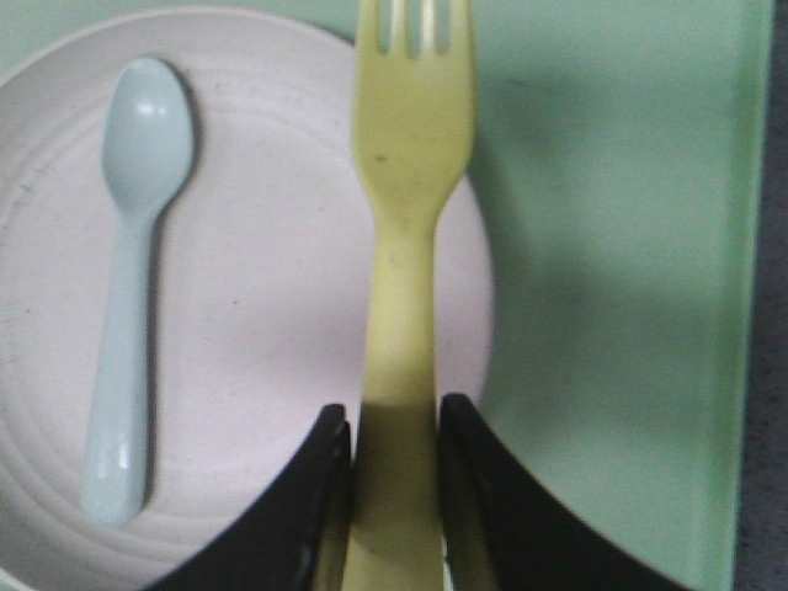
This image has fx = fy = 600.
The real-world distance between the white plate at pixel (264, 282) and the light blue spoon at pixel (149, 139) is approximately seven centimetres.
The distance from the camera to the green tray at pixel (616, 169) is twenty-two centimetres.
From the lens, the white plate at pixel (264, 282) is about twenty-two centimetres away.
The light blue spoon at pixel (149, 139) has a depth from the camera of twenty-two centimetres.
